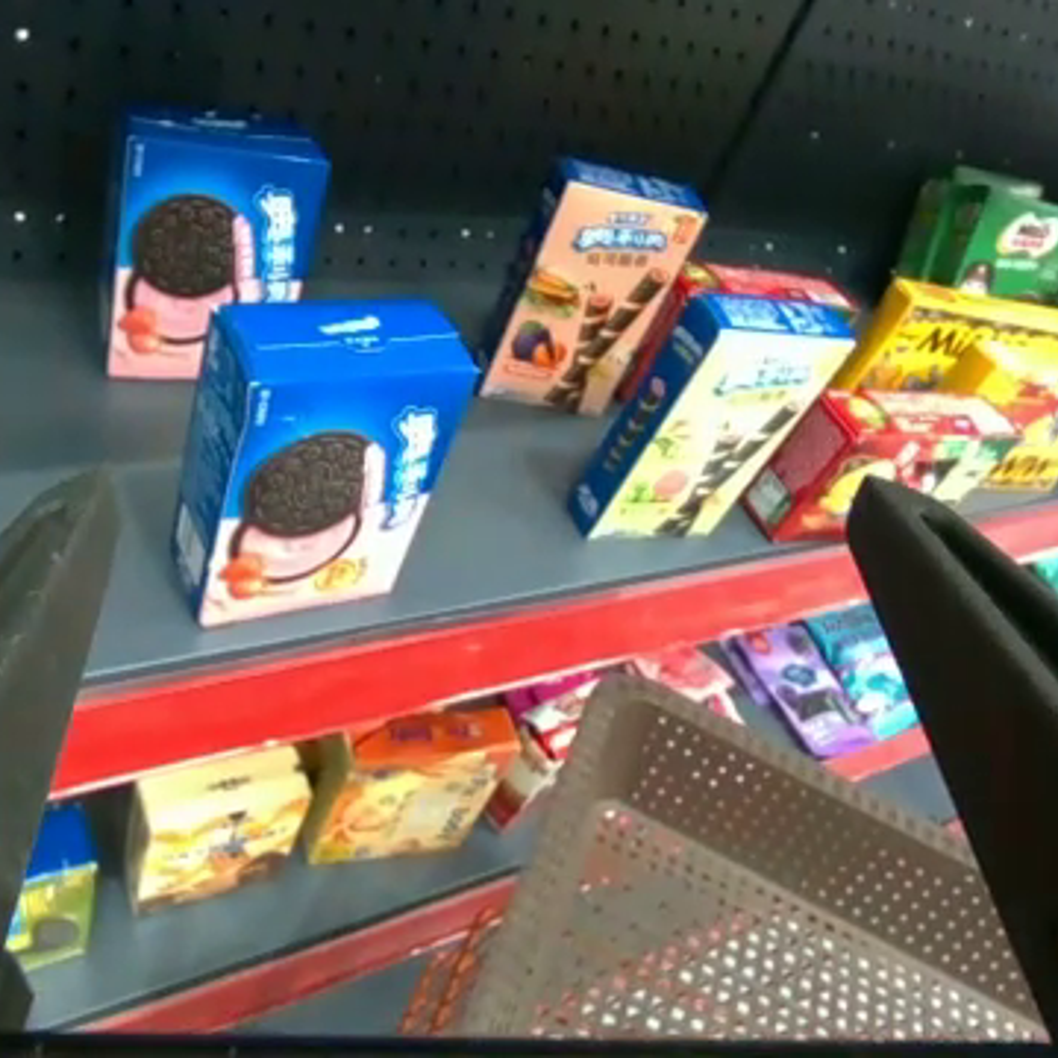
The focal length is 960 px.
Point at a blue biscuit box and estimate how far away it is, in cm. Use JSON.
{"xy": [339, 380], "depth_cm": 35.5}
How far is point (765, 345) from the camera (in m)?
0.462
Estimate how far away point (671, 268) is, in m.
0.568
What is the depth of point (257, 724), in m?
0.431
